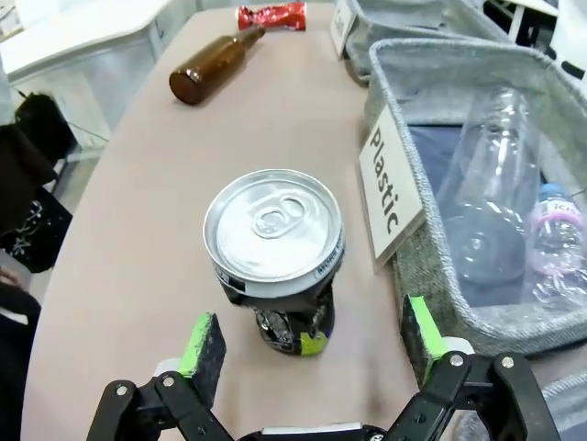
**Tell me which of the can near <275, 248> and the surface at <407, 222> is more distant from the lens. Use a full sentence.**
Given the can near <275, 248> and the surface at <407, 222>, the farther one from the lens is the surface at <407, 222>.

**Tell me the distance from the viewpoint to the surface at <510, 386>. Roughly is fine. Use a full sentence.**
The depth at the surface at <510, 386> is 3 in.

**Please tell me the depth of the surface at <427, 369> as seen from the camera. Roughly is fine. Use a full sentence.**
In camera coordinates, the surface at <427, 369> has a depth of 4 in.

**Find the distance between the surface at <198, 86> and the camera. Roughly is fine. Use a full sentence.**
Along the camera's viewing axis, the surface at <198, 86> is 14 in out.

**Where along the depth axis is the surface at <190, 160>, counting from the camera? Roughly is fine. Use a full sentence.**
The z-distance from the camera to the surface at <190, 160> is 13 in.

